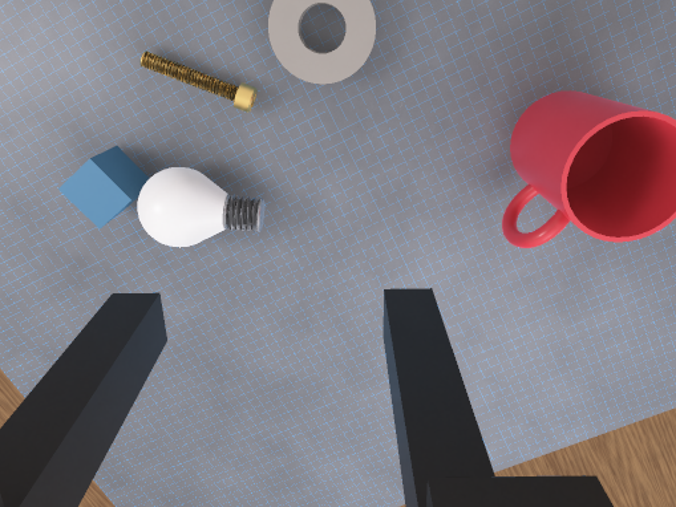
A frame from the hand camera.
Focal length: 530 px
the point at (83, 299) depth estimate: 453mm
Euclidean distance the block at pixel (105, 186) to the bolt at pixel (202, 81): 99mm
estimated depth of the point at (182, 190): 362mm
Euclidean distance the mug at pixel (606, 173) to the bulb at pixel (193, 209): 296mm
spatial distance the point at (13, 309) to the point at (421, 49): 395mm
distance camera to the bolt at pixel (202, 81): 367mm
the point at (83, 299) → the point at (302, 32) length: 284mm
